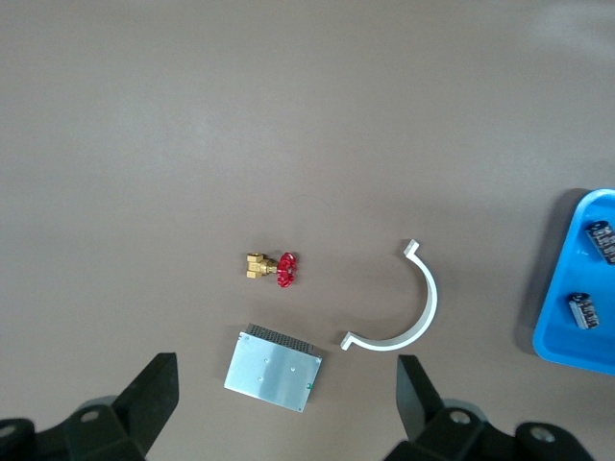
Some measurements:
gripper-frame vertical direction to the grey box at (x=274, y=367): Down.
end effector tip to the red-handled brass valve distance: 395 millimetres.
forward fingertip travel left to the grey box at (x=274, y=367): 387 millimetres.
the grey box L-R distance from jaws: Left 46 millimetres.
